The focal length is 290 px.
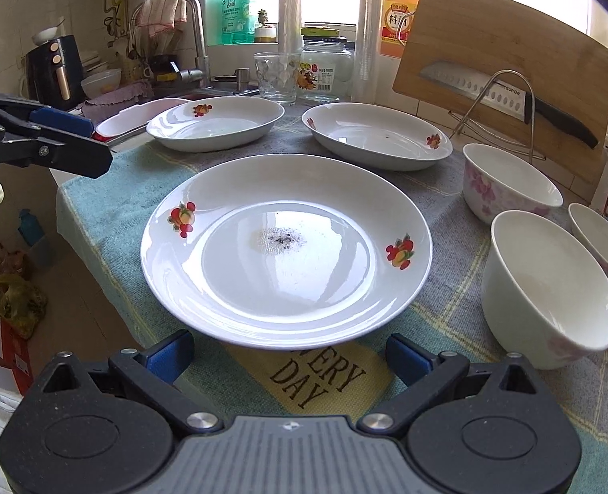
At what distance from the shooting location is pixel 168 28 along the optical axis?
0.532 m

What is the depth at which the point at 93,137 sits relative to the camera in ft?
1.557

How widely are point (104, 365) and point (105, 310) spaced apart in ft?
4.231

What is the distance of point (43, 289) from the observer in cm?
112.0

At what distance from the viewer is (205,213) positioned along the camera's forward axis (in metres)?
0.218

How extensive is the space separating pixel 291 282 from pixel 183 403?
123 millimetres

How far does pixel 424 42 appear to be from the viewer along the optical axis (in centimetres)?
37.5

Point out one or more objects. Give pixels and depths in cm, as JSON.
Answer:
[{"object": "tabletop", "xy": [100, 214], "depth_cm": 23.7}]

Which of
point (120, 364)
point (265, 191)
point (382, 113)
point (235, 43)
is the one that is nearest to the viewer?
point (120, 364)

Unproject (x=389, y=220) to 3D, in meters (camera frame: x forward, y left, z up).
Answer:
(0.209, -0.061, 0.019)

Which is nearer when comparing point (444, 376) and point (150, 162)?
point (444, 376)

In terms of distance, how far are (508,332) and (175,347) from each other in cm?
16.9

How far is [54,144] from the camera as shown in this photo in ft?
0.304

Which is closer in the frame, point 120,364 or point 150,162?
point 120,364

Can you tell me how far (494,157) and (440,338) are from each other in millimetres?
224

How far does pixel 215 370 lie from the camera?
5.42 inches

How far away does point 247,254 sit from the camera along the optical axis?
197 millimetres

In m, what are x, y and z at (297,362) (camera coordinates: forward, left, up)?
(0.143, 0.003, -0.058)
